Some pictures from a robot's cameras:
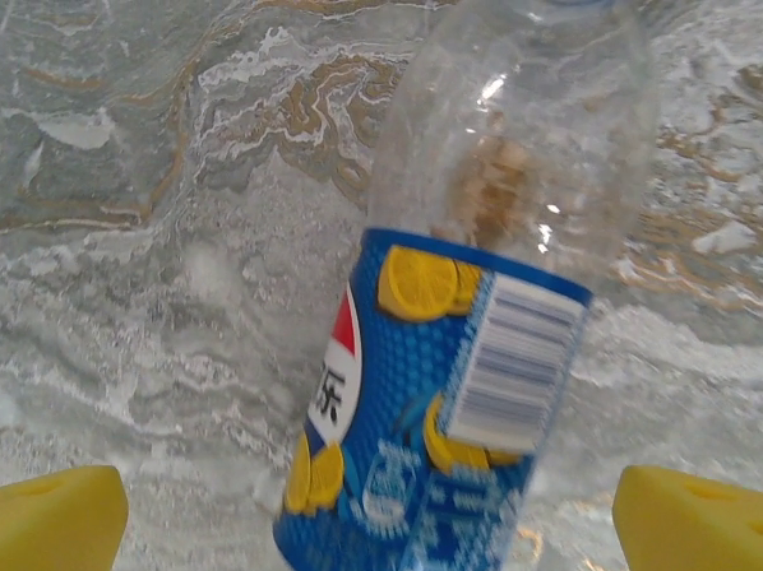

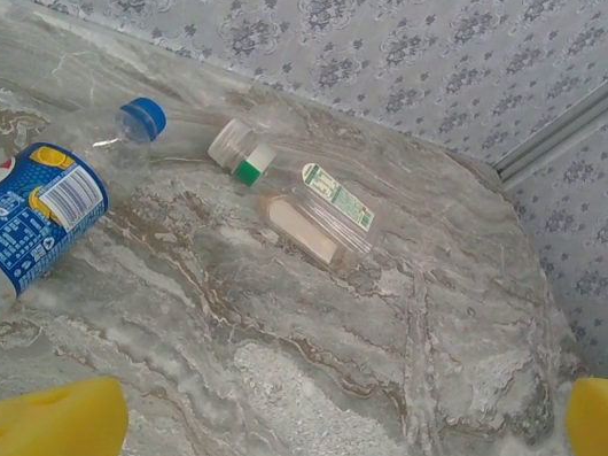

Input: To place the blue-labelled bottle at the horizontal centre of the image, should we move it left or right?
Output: Right.
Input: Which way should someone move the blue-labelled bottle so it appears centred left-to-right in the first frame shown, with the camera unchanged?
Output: Left.
